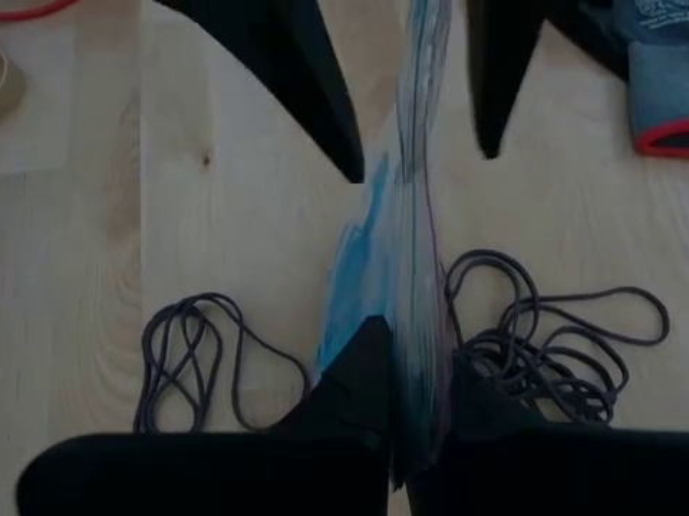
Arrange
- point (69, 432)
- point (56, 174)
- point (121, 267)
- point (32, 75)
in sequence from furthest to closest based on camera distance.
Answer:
point (32, 75), point (56, 174), point (121, 267), point (69, 432)

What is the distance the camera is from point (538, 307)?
230 millimetres

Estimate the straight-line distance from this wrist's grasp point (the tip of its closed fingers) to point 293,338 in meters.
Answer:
0.123

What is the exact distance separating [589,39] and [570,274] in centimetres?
16.4

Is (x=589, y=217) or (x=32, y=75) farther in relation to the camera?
(x=32, y=75)

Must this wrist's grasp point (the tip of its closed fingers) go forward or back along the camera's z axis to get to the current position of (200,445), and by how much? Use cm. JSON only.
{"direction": "back", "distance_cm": 7.4}

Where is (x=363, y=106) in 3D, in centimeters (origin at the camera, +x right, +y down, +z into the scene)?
(1.2, -9.1, 28.3)

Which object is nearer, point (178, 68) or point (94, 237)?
point (94, 237)

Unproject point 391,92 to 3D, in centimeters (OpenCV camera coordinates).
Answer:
(2.9, -10.2, 28.8)

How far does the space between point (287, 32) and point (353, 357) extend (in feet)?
0.211

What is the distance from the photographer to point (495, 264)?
24.0cm

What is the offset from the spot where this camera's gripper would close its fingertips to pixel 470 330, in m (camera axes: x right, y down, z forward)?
(0.051, 0.016, 0.117)

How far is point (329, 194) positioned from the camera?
258mm

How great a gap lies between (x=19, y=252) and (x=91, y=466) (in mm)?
261

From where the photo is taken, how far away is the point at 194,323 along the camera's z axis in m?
0.228

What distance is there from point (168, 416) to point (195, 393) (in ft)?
0.050

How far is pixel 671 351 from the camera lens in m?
0.223

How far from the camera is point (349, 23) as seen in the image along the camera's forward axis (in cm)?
31.2

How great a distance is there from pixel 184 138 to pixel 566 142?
224 millimetres

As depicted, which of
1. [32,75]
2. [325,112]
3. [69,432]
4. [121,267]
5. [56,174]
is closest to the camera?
[325,112]

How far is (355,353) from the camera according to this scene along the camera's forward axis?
0.083 meters

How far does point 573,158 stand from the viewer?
0.878ft

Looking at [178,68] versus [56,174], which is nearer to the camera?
[56,174]

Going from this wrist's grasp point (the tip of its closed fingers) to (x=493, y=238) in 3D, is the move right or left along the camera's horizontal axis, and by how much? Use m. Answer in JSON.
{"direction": "right", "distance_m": 0.069}

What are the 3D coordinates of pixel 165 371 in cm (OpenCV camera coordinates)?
(-8.4, 5.4, 21.7)

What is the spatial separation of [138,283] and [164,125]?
0.331ft

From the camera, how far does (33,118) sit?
280 mm
